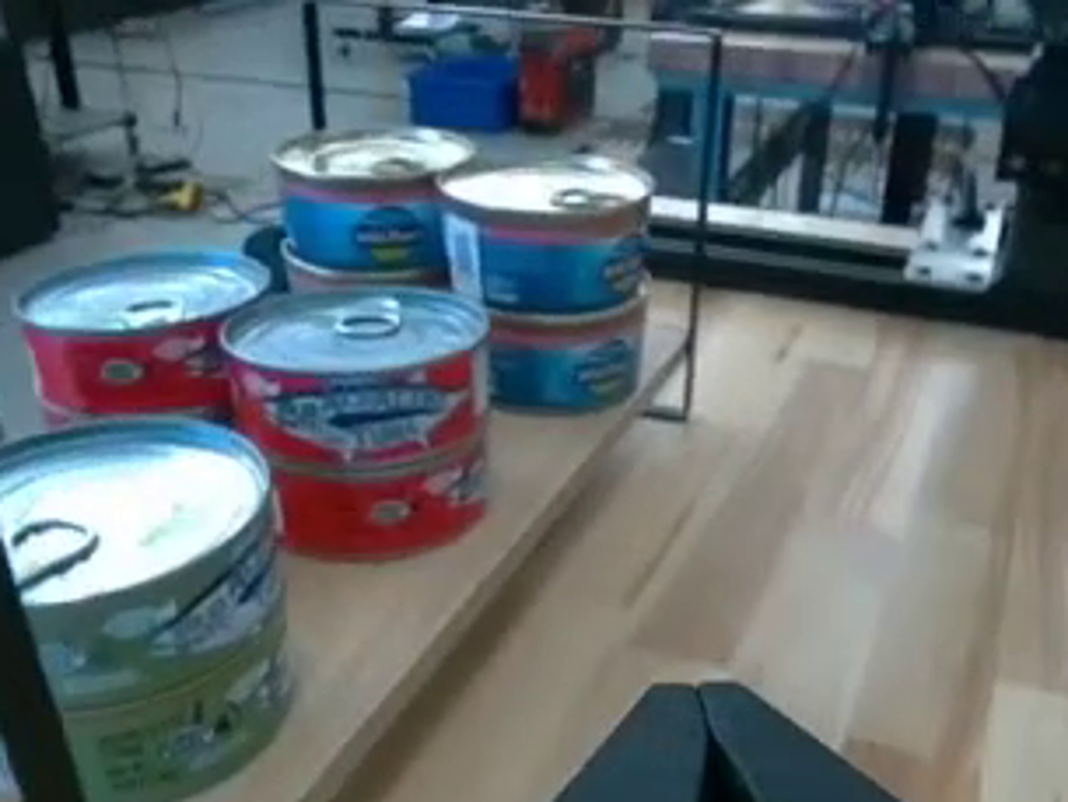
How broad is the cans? ~7.5 cm
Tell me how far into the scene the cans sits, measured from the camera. ~33.6 cm
